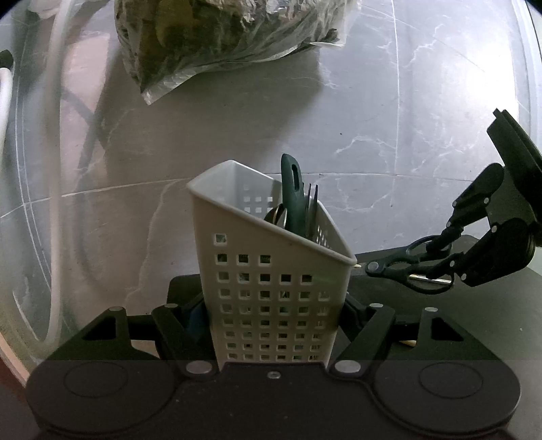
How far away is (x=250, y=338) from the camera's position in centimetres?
11.4

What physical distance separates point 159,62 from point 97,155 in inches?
7.32

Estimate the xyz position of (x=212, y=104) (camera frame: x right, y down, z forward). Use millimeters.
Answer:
(-79, -162, 287)

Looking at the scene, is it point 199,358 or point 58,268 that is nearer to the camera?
point 199,358

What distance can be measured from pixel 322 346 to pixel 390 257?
0.228m

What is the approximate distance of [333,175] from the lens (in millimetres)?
366

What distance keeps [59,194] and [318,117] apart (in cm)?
39.3

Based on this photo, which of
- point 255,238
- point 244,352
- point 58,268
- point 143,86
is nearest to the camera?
point 255,238

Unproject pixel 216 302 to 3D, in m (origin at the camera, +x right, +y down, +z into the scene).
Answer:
(-0.026, 0.031, 0.108)

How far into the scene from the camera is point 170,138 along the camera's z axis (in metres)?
0.289

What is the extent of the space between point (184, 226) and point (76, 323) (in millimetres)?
301

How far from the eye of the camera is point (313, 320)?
108 mm

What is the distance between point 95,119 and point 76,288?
0.272 meters

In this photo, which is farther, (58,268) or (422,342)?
(58,268)

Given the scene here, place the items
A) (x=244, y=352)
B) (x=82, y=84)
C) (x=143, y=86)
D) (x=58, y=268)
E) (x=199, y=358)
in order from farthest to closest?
(x=58, y=268)
(x=82, y=84)
(x=143, y=86)
(x=244, y=352)
(x=199, y=358)

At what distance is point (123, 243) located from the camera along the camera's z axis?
320 millimetres

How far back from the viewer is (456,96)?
1.221ft

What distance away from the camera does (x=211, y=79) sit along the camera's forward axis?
273 millimetres

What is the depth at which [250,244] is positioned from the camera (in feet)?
0.313

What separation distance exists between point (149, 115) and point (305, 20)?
217 millimetres

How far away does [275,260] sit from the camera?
0.097 metres

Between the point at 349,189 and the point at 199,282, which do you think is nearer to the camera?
the point at 199,282

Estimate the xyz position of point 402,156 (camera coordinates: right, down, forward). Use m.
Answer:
(0.224, -0.132, 0.387)
